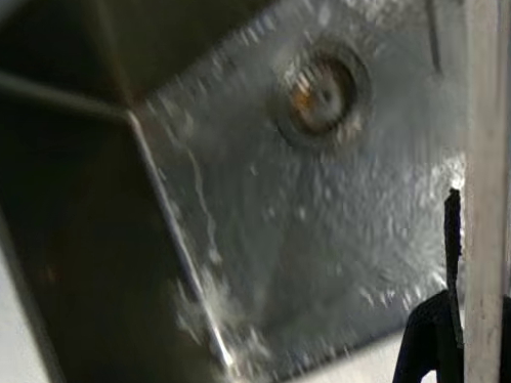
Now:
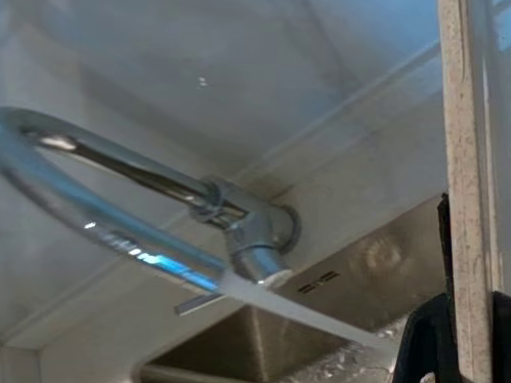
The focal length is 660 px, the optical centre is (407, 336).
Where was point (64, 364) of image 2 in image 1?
out of view
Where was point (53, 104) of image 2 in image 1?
out of view
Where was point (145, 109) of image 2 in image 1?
out of view
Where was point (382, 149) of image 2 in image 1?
out of view
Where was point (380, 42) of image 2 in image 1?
out of view
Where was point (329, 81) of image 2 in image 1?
out of view
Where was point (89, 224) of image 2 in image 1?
out of view
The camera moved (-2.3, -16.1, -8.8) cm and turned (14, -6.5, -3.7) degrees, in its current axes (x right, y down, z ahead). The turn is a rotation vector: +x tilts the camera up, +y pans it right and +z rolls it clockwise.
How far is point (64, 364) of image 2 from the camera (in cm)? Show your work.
Same point in image 1: out of view, so can't triangulate
Depth ≈ 88.7 cm
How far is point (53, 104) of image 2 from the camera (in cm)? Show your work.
Same point in image 1: out of view, so can't triangulate
Depth ≈ 55.3 cm
